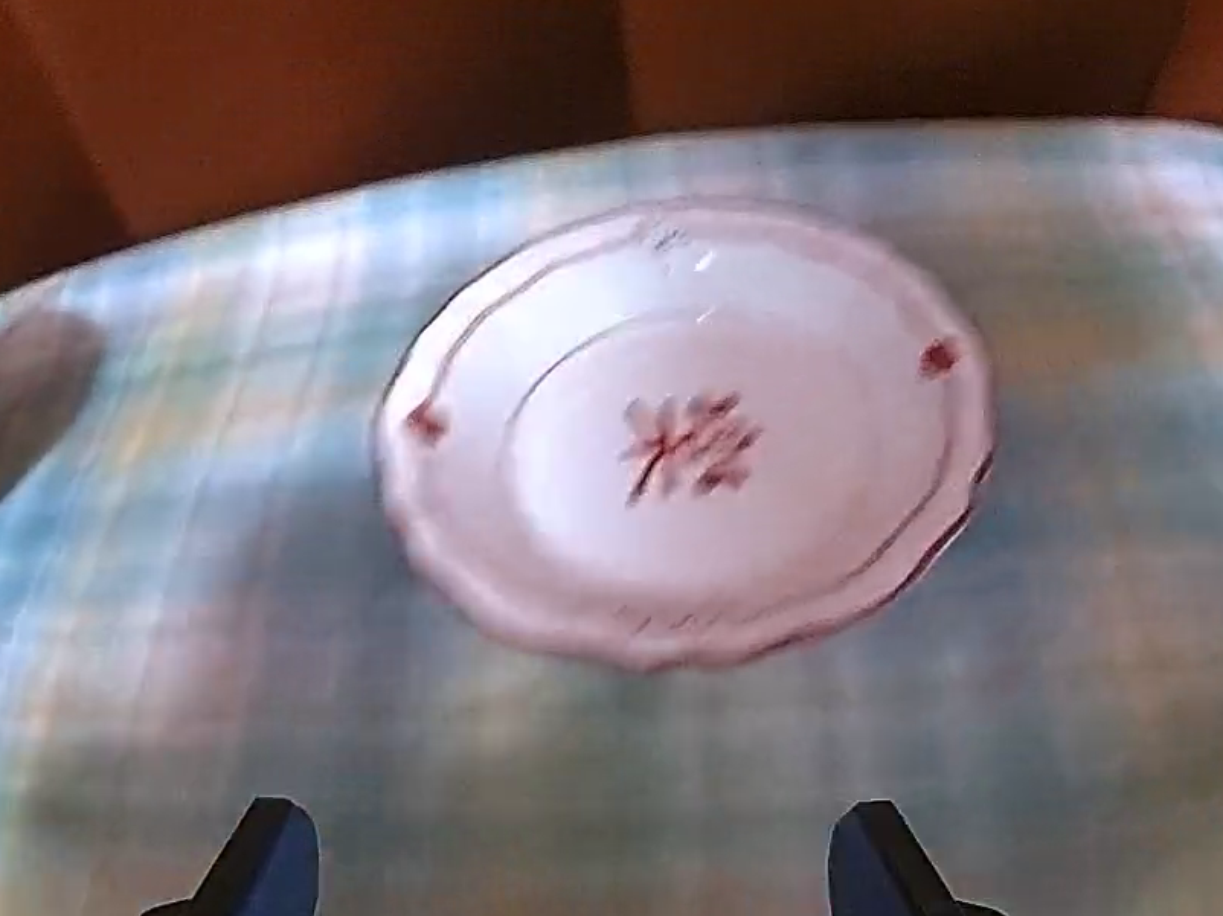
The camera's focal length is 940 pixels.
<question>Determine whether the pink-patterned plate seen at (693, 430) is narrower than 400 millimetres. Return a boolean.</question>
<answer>true</answer>
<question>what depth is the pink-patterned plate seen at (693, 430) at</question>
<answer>The camera is 283 millimetres from the pink-patterned plate seen at (693, 430).</answer>
